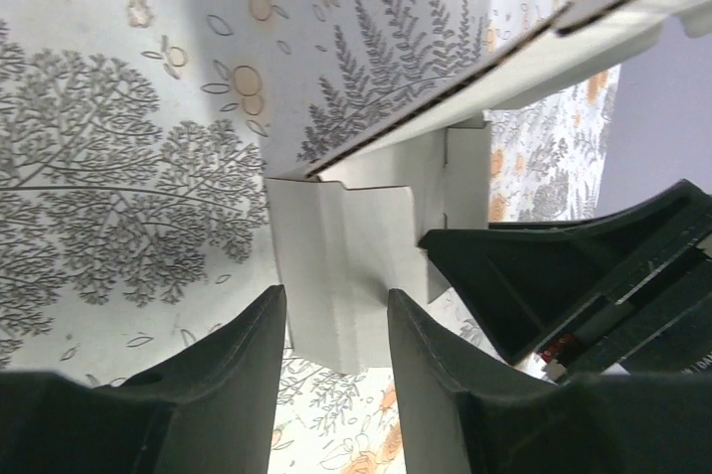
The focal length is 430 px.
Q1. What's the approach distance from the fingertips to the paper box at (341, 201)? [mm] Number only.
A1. 10

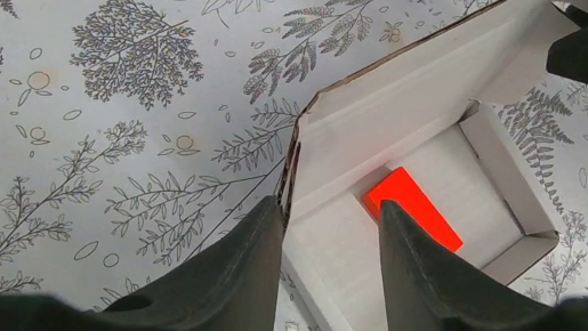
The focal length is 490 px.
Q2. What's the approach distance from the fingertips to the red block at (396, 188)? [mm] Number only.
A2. 60

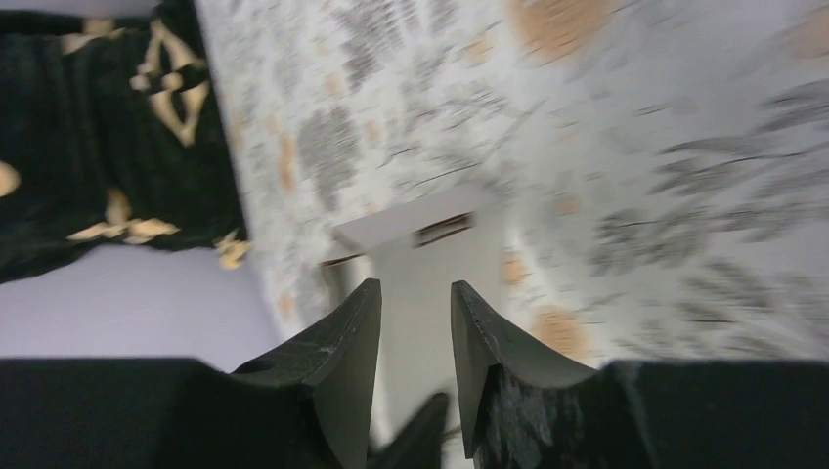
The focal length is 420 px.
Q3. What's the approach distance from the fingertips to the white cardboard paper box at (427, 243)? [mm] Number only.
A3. 25

